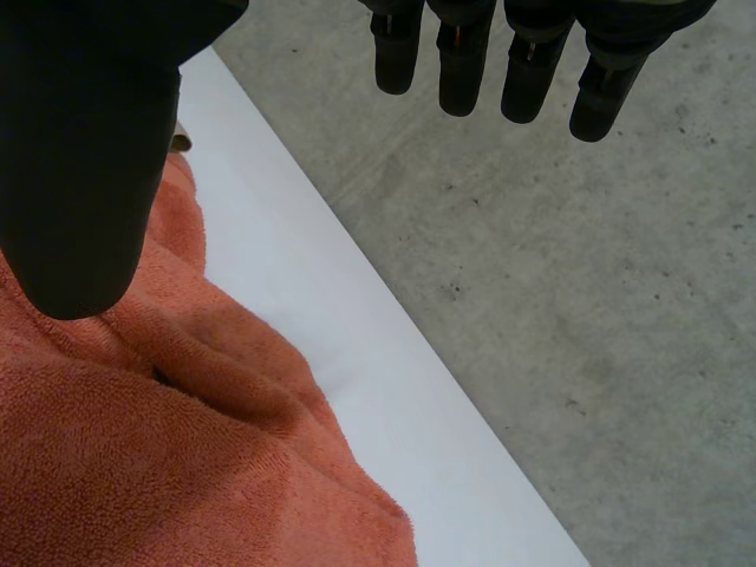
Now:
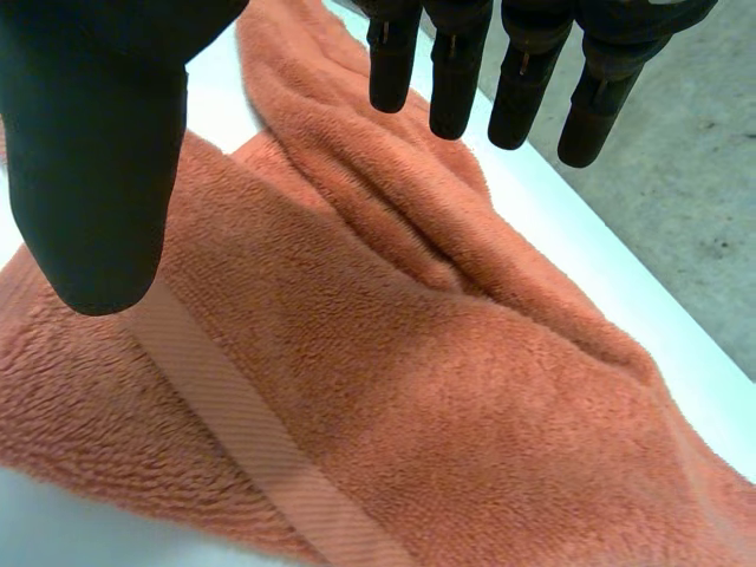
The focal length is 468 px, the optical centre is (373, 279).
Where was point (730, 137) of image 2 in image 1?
[462, 199]
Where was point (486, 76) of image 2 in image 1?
[275, 111]
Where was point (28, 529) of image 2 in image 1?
out of view
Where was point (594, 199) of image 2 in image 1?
[363, 239]
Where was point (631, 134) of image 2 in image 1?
[392, 185]
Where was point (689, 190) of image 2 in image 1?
[433, 240]
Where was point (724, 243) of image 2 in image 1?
[457, 288]
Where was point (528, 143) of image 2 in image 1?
[310, 181]
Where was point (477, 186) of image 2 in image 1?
[192, 233]
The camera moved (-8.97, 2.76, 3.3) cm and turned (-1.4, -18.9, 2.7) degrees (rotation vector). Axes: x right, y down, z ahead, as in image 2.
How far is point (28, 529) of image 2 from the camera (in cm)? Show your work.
Same point in image 1: out of view, so can't triangulate
Estimated depth ≈ 11.6 cm
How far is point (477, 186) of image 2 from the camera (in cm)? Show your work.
Same point in image 1: (192, 233)
Lens distortion: small
Corrected for the turn = (192, 233) rotated by (1.4, 18.9, -2.7) degrees = (352, 229)
Shift in x = 352 - 477 = -125 px
Pixels from centre = 352 - 373 = -21 px
Depth = (focal length × move right - pixels from centre × move ahead) / shift = (468 × (-8.97) - (-21) × 3.3) / (-125) = (-4197.96 - (-69.3)) / (-125) = -4128.66 / (-125) = 33.0 cm
